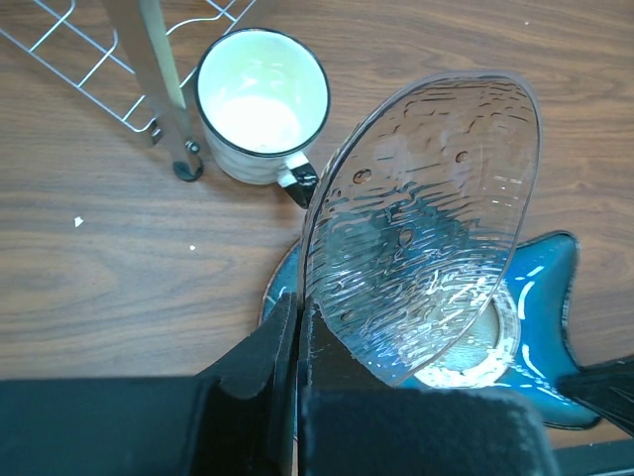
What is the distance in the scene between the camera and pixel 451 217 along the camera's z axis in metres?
0.172

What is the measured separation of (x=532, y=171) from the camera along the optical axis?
17.3cm

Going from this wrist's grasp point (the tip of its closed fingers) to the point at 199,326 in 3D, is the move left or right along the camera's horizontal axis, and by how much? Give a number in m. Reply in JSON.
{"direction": "left", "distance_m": 0.090}

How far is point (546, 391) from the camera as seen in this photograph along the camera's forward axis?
299 millimetres

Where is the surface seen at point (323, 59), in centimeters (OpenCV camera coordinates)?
(0.0, -16.9, 35.7)

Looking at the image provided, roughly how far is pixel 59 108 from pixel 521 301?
399 mm

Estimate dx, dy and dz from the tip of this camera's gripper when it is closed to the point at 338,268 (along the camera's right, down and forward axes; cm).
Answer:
(1.4, -1.4, 0.2)

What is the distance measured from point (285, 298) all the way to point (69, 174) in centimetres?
25.8

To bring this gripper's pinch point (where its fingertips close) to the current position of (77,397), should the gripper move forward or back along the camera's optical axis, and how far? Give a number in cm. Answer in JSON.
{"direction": "back", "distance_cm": 11.6}

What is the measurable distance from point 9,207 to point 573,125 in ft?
1.730

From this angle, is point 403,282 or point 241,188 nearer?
point 403,282

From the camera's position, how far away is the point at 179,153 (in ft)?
0.892

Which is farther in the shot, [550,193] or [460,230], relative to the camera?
[550,193]

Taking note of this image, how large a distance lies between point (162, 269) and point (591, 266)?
41.1 cm

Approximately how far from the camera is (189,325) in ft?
0.999

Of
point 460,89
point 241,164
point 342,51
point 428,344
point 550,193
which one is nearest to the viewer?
point 460,89

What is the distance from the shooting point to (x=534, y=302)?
11.87 inches

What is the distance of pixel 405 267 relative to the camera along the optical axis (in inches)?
6.83

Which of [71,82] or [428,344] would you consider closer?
[428,344]

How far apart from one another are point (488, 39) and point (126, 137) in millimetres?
367

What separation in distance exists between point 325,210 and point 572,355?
0.269m

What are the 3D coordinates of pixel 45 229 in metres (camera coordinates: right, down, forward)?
(-0.213, -0.009, 0.292)

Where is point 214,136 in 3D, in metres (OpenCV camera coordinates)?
(-0.069, -0.067, 0.245)

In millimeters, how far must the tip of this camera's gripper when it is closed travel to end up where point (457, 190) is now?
81

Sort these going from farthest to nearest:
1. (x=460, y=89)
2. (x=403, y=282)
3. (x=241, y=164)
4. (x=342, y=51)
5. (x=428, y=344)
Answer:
(x=342, y=51) → (x=241, y=164) → (x=428, y=344) → (x=403, y=282) → (x=460, y=89)

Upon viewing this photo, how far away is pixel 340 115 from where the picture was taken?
1.160ft

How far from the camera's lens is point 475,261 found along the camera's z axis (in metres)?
0.193
